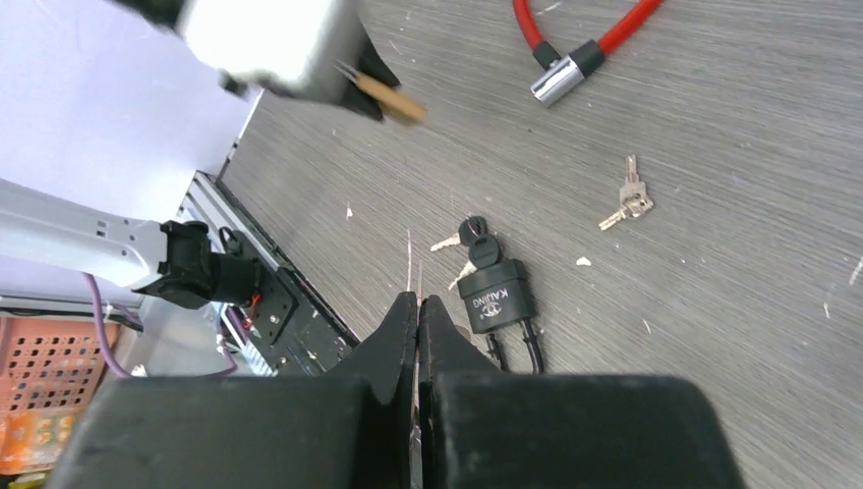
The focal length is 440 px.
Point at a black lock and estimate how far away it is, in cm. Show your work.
Location: (493, 289)
Edge pixels: (465, 305), (527, 285)
Apparent size = √((527 − 465)² + (305 − 285)²) = 65 px
Real size ≈ 5.3 cm
Depth = focal length × real size / apparent size = 440 × 5.3 / 65 = 35.9 cm
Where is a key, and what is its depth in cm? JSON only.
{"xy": [471, 228], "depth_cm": 39.3}
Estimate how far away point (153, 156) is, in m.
0.730
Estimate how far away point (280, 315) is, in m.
0.543
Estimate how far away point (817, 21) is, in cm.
27.9
